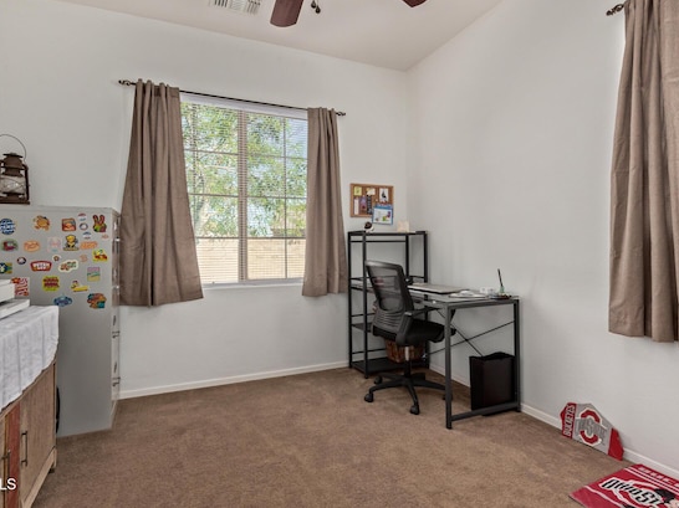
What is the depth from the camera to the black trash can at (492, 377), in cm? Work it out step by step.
Edge pixels: (492, 353), (492, 406)
Actual size across the view: about 35.5 cm
Size in the image = 406 - 353 = 53 px
Focal length: about 410 px
Distance = focal length * actual size / size in the image = 410 * 35.5 / 53 = 274.6 cm
